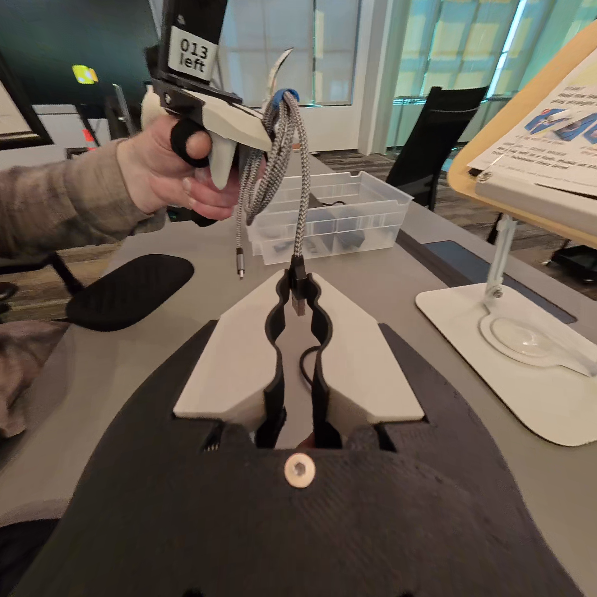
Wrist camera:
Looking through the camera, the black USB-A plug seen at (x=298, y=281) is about 5 inches away.
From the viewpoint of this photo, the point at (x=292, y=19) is 148 inches away.
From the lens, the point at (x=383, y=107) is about 174 inches away.
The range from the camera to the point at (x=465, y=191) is 12 inches.
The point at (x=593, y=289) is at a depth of 61 inches.
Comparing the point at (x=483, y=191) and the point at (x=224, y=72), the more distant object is the point at (x=224, y=72).
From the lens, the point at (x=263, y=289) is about 4 inches away.
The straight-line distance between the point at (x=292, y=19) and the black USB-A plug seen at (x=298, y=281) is 218 inches.
